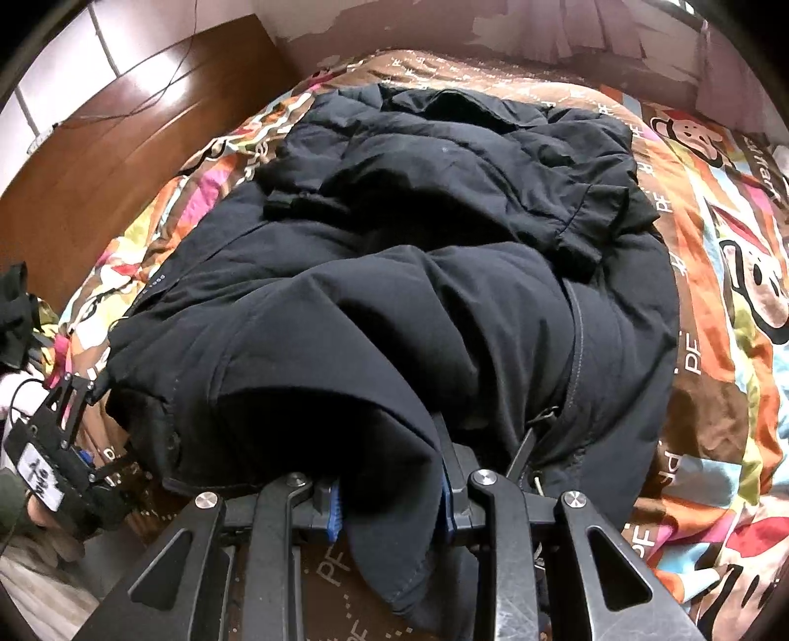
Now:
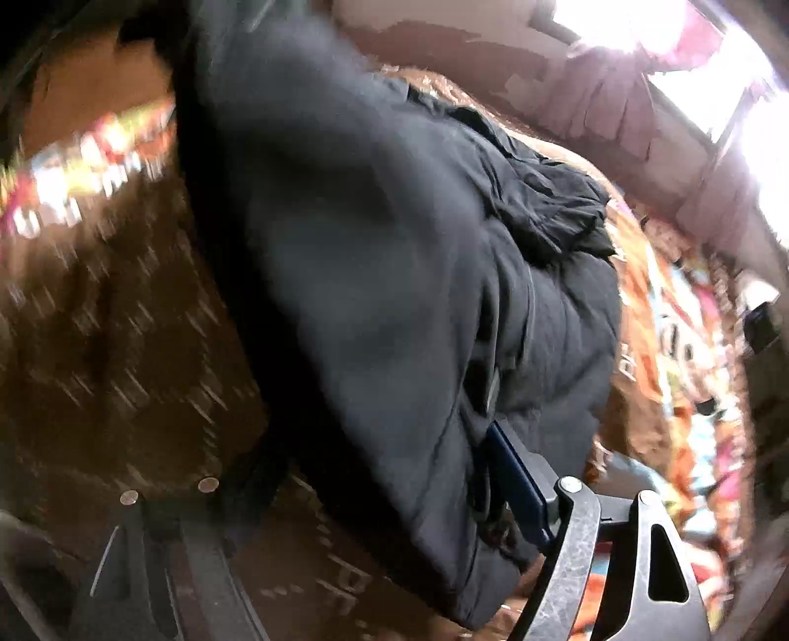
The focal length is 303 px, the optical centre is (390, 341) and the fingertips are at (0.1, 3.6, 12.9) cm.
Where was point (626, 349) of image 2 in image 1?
[688, 339]
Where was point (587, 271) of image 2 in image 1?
[633, 262]
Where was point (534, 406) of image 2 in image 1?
[577, 451]
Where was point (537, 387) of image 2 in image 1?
[583, 430]
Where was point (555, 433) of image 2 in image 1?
[600, 472]
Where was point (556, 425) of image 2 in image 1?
[604, 463]
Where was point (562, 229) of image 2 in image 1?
[596, 220]
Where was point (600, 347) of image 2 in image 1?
[659, 353]
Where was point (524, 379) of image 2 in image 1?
[567, 427]
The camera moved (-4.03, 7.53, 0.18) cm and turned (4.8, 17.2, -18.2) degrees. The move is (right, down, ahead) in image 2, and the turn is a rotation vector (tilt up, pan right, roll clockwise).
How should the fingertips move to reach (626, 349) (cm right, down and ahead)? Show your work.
Match in image 1: (688, 339)
Lens distortion: too large to triangulate
Estimated depth ≈ 21.3 cm
Right of the camera ≈ 21.3 cm
Down from the camera ≈ 0.7 cm
Offset = (right, down, depth) − fingertips = (21.3, 0.7, 21.3) − (0.1, 3.6, 12.9) = (21.2, -2.9, 8.4) cm
Between the fingers? no
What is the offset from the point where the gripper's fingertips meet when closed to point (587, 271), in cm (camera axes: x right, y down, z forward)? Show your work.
Match in image 1: (633, 262)
Lens distortion: too large to triangulate
Estimated depth ≈ 23.0 cm
Right of the camera ≈ 18.0 cm
Down from the camera ≈ -6.4 cm
Offset = (right, down, depth) − fingertips = (18.0, -6.4, 23.0) − (0.1, 3.6, 12.9) = (17.9, -10.0, 10.1) cm
Between the fingers? no
